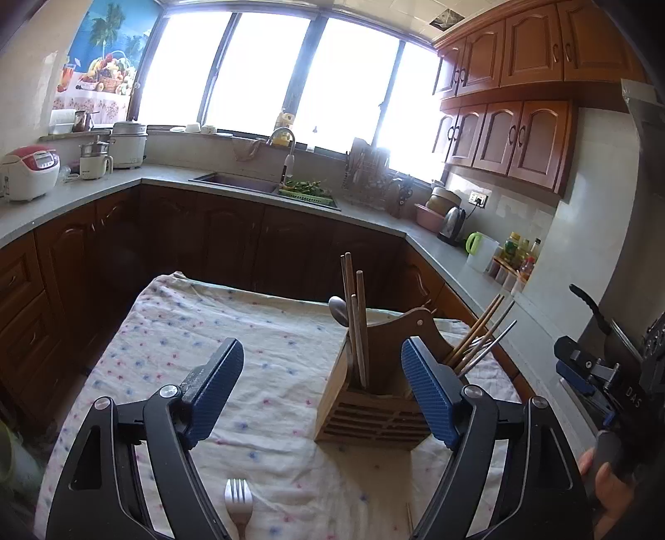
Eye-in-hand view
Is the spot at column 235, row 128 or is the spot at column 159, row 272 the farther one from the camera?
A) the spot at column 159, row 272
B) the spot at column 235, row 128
B
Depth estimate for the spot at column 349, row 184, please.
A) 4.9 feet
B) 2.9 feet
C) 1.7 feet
A
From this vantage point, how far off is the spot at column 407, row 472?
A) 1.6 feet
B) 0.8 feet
B
